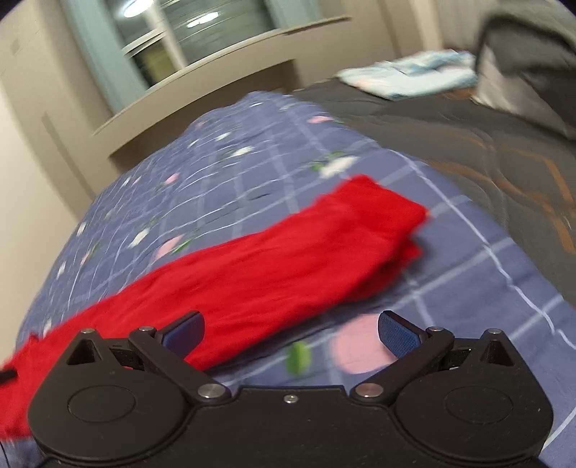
the surface at (463, 133) camera depth = 35.0 cm.
the surface at (265, 168)-to-surface at (401, 84) depth gap = 22.8 cm.
camera-to-surface at (251, 356) distance = 17.1 cm.
farther item, the surface at (85, 93) vs the surface at (469, 100) = The surface at (85, 93).
the surface at (463, 133) ↔ the surface at (401, 84) distance = 38.6 cm.
the surface at (225, 185) depth = 40.3 cm.
